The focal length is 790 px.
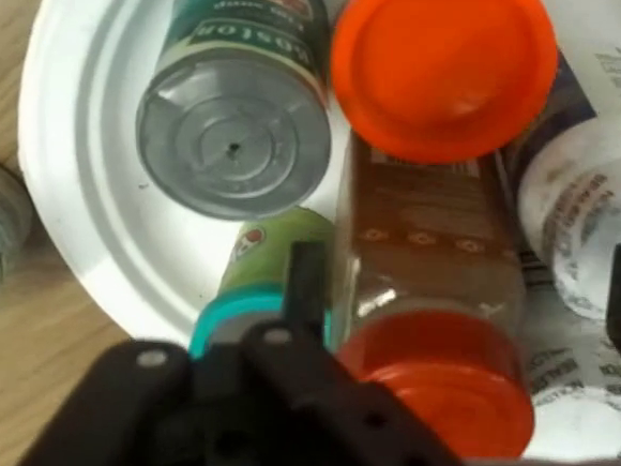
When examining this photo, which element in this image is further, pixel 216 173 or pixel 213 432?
pixel 216 173

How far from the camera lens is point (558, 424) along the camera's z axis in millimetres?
199

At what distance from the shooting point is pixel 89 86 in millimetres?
226

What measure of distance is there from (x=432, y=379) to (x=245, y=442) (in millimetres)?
52

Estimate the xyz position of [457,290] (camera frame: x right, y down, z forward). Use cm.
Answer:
(3.1, 1.2, 16.8)

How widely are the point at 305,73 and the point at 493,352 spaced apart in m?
0.071

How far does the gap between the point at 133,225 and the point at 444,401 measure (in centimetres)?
13.8

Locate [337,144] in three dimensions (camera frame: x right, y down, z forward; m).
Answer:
(0.009, -0.028, 0.249)

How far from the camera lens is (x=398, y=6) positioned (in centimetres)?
16.8

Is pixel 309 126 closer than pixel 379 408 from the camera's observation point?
No

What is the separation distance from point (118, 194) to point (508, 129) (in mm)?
131

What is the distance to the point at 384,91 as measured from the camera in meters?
0.179

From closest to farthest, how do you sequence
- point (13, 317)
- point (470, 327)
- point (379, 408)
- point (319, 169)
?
point (379, 408), point (470, 327), point (319, 169), point (13, 317)

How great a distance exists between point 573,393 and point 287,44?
0.108 meters

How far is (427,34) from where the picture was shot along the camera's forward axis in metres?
0.172

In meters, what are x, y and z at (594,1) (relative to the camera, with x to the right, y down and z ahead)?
(0.080, -0.066, 0.217)

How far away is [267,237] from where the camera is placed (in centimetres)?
24.8

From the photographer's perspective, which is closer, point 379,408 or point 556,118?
point 379,408

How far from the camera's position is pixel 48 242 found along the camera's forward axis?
0.280 meters

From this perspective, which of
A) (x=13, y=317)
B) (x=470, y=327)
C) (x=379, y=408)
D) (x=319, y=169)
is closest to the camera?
(x=379, y=408)

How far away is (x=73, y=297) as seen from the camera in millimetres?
295

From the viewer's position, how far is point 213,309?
0.740 ft

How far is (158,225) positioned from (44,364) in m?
0.090
